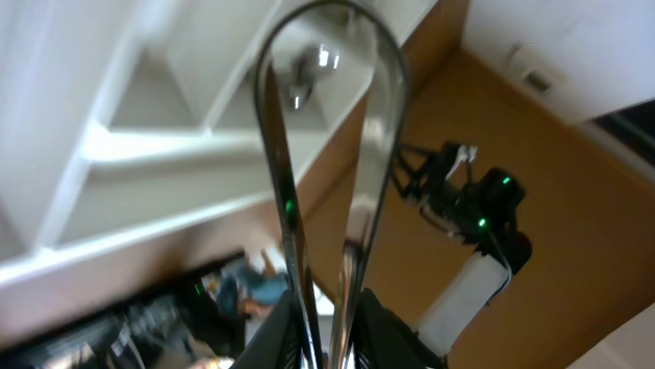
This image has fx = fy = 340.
Question: What's the distance from my viewpoint to the spot at [120, 48]?
Answer: 15.7 cm.

Question: Depth to the spot at [194, 73], please.
Answer: 23.5 cm.

Question: How far away does the spot at [486, 322] sit from the point where this was shot?
Answer: 86.1 cm.

Question: Find the depth of the spot at [198, 62].
Answer: 23.2 cm.

Question: How far into the scene is the spot at [73, 34], counting from the camera?
Answer: 15.7 cm.

Question: Find the depth of the spot at [469, 82].
Answer: 95.1 cm.

Question: How far does the camera sit from the spot at [618, 163]?
Answer: 83.2 cm.

Question: Give the 3D distance separating the spot at [198, 62] and the spot at [194, 73].
Answer: 0.9 cm.

